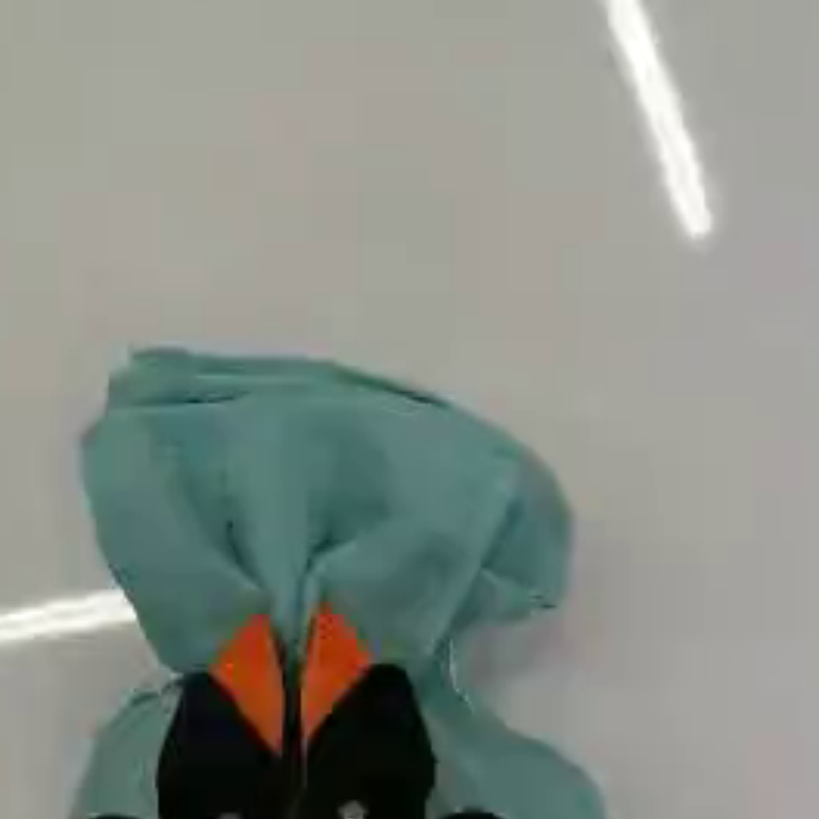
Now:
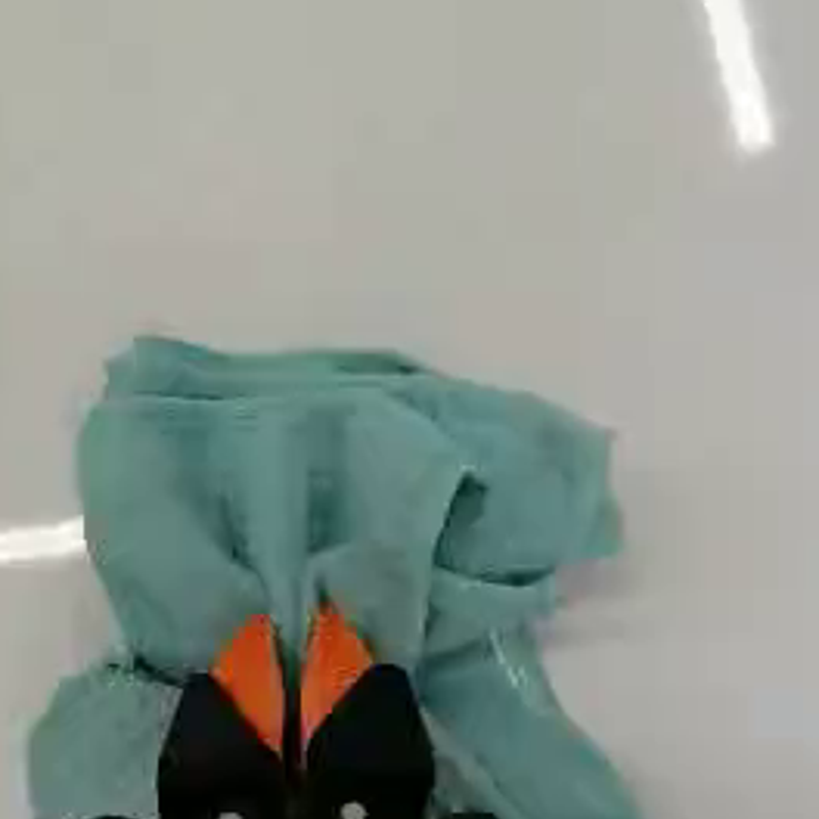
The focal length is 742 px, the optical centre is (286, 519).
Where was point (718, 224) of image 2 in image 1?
[514, 248]
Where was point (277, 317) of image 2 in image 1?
[203, 326]
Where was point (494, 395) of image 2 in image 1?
[356, 370]
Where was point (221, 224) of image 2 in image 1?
[163, 264]
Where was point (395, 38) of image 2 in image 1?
[287, 133]
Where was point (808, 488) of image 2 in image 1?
[580, 423]
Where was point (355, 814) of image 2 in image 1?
on the gripper
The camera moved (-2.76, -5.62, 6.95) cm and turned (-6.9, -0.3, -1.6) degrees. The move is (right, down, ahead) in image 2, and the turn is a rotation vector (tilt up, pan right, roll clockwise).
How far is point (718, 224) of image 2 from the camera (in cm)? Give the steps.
Match in image 1: (514, 248)
Lens distortion: small
Without the rotation = (514, 248) rotated by (6.9, 0.3, 1.6) degrees = (540, 148)
Disparity in x = 540 - 718 = -178 px
Pixels from centre = 540 - 286 = 254 px
Depth = (focal length · move right - pixels from centre · move ahead) / disparity = (742 · (-2.76) - 254 · 6.95) / (-178) = (-2047.92 - 1765.3) / (-178) = -3813.22 / (-178) = 21.4 cm
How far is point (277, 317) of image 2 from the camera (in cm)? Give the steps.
Match in image 1: (203, 326)
Lens distortion: small
Without the rotation = (203, 326) rotated by (6.9, 0.3, 1.6) degrees = (211, 225)
Disparity in y = 225 - 317 = -92 px
Pixels from centre = 225 - 519 = -294 px
Depth = (focal length · move down - pixels from centre · move ahead) / disparity = (742 · (-5.62) - (-294) · 6.95) / (-92) = (-4170.04 - (-2043.3)) / (-92) = -2126.74 / (-92) = 23.1 cm
